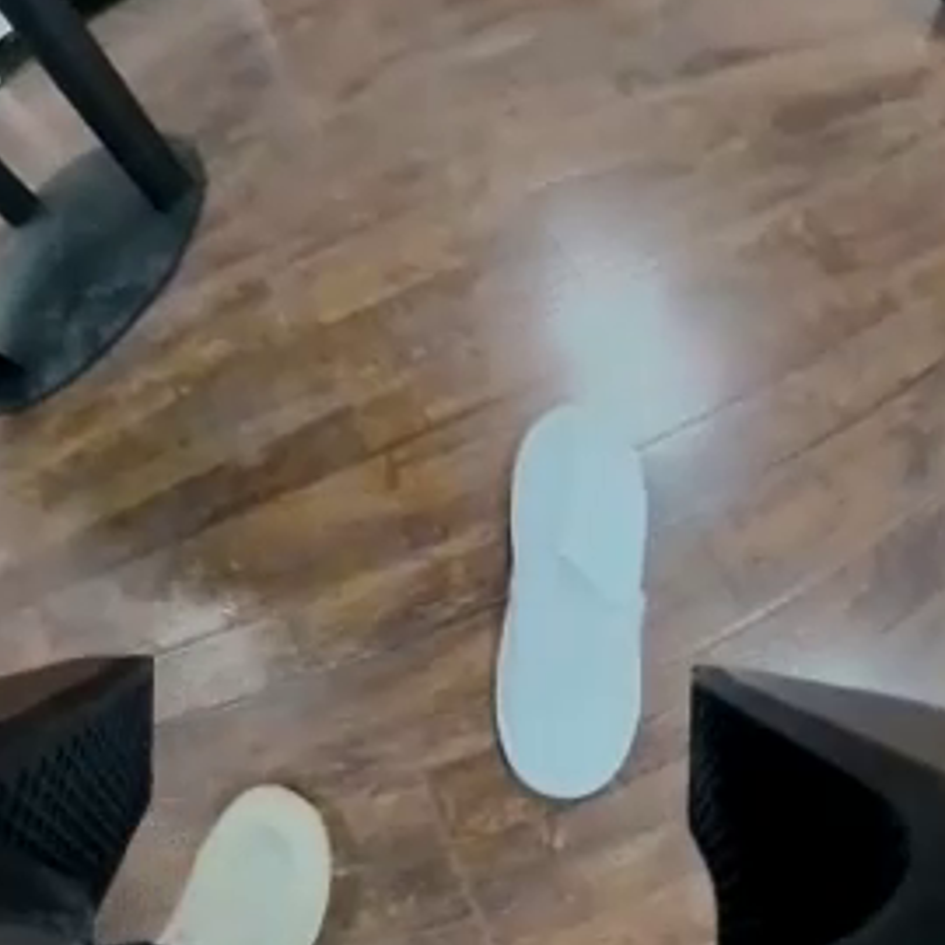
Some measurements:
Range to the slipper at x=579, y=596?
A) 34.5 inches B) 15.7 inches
B)
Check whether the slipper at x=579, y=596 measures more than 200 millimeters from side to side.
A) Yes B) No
B)
